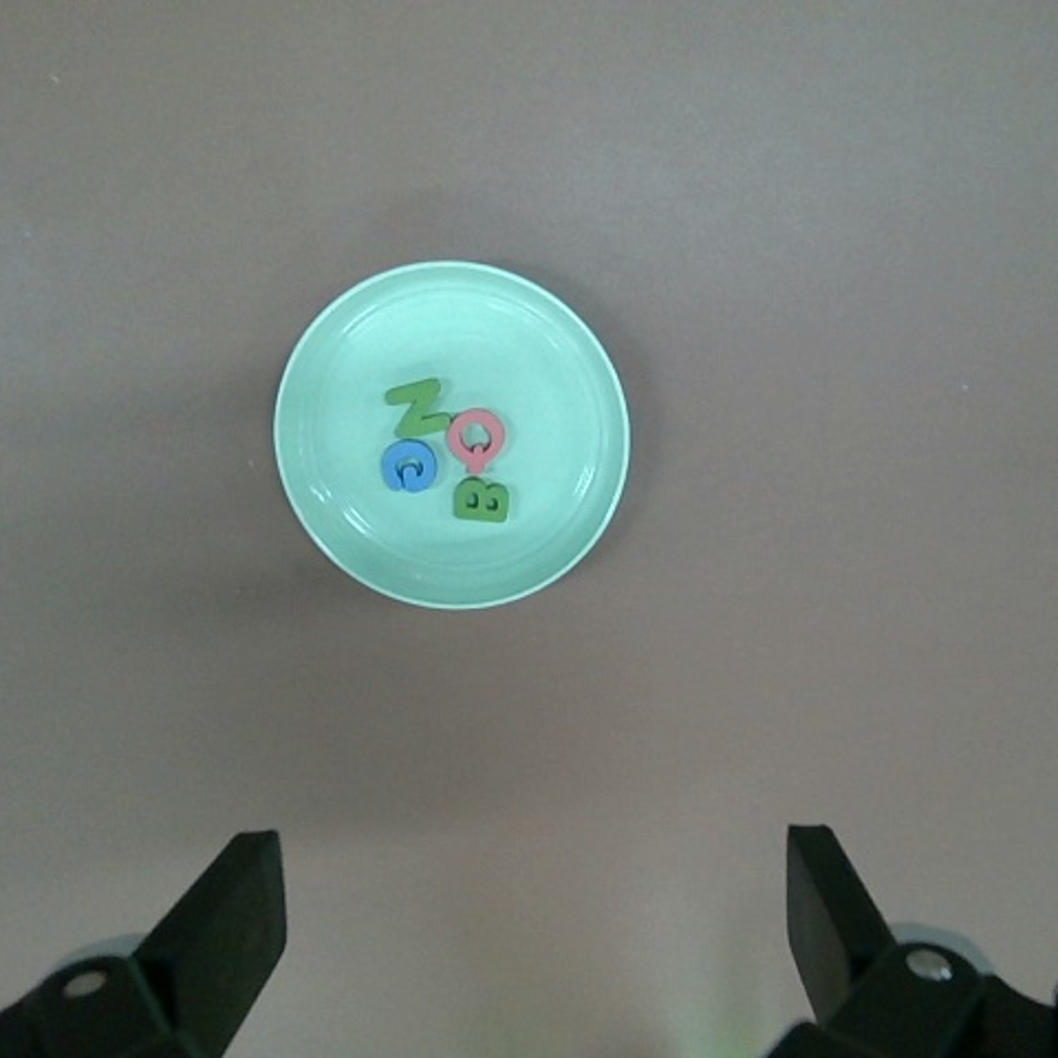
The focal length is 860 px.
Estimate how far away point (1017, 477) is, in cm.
52.7
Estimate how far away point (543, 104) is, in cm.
45.4
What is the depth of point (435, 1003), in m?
0.626
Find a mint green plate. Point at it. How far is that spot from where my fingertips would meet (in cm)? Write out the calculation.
Where the fingertips would meet: pixel (535, 843), depth ≈ 16.4 cm
Mint green plate: pixel (450, 545), depth ≈ 51.9 cm
Forward = object depth − fingertip depth = 51.9 − 16.4 = 35.5 cm
Right of the fingertips ≈ -7.5 cm
Down from the fingertips ≈ -5.2 cm
Total distance = √(forward² + right² + down²) = √(35.5² + (-7.5)² + (-5.2)²) = 36.7 cm
